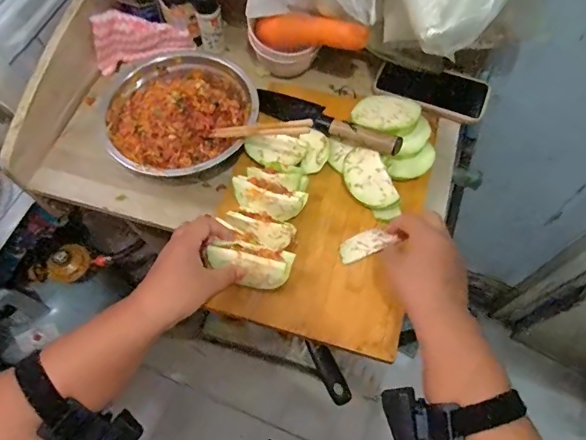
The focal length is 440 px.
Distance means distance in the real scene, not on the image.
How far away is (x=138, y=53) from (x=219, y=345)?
39.59 inches

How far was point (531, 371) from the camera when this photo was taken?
125.2cm

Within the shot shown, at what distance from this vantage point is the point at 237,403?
4.697 feet

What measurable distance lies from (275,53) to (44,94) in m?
0.33

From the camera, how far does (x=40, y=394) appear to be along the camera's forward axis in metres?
0.37

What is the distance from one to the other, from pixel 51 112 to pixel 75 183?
0.374ft

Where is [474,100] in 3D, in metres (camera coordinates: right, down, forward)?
(0.313, -0.206, 0.753)

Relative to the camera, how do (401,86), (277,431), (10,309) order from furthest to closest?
(277,431)
(10,309)
(401,86)

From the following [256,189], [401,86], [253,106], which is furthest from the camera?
[401,86]

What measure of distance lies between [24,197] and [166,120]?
1.317 ft

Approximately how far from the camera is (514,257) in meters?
1.11

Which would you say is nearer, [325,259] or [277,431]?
[325,259]

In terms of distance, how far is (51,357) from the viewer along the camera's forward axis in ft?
1.25

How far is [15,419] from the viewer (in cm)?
36.2

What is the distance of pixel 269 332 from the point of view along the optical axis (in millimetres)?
1453

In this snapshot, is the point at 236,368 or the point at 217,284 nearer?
the point at 217,284

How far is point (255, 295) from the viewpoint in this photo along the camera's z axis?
1.705 ft

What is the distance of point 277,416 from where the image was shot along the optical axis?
1.41 meters

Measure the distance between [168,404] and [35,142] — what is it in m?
1.05

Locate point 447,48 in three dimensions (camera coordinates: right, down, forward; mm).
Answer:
(167, -185, 471)

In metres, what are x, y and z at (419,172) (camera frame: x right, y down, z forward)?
(0.163, -0.061, 0.560)

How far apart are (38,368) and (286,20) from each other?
0.51 metres
